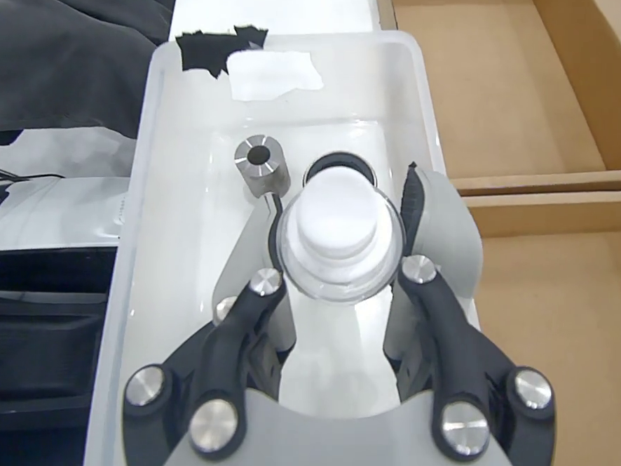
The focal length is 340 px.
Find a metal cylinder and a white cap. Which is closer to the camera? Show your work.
Metal cylinder: at (261, 163), depth ≈ 27.5 cm
White cap: at (342, 238), depth ≈ 9.2 cm
Comparison: 9.2 < 27.5
Answer: white cap
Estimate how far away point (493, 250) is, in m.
0.287
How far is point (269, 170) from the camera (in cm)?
25.9
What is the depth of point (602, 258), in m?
0.286
